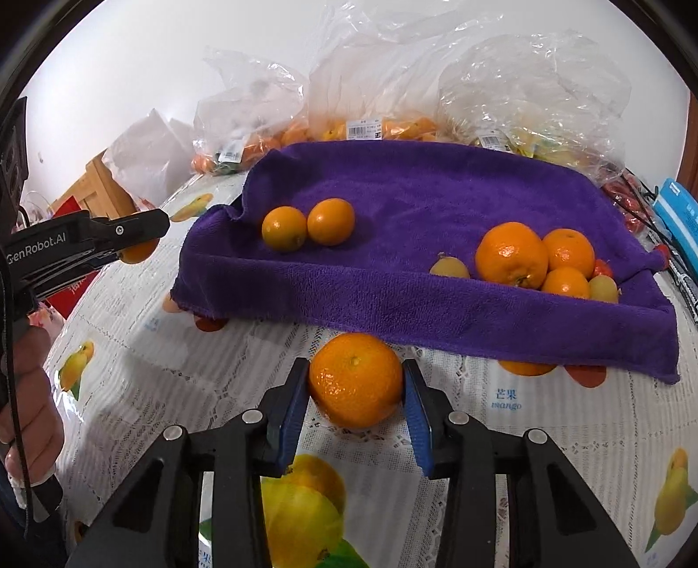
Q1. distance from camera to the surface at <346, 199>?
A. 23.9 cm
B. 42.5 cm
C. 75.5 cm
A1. A

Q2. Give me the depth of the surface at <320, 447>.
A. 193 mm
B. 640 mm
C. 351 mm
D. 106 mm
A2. D

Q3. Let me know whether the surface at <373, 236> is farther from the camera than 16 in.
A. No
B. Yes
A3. A

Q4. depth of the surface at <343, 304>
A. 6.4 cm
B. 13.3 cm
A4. B

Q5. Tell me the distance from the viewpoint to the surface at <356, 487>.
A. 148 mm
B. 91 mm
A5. B

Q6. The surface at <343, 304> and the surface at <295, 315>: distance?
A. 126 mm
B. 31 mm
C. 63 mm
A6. B

